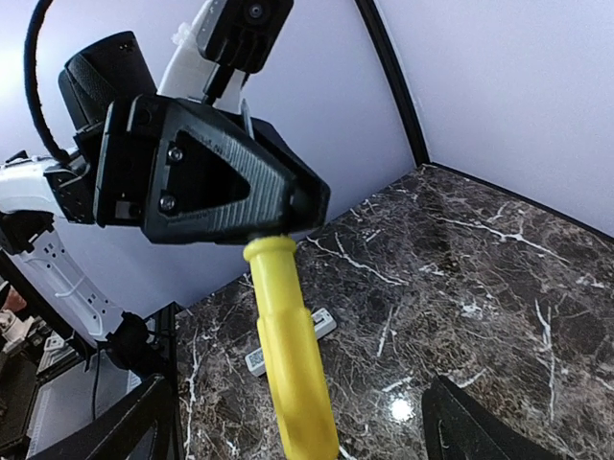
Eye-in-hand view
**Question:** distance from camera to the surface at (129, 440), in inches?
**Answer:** around 2.5 inches

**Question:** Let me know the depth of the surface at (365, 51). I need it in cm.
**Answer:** around 66.7 centimeters

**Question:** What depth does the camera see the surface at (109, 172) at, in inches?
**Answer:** around 5.5 inches

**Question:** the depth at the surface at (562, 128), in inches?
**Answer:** around 14.8 inches

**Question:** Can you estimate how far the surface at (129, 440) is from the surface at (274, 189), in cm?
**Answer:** around 8.7 centimeters

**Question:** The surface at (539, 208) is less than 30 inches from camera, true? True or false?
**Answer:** true

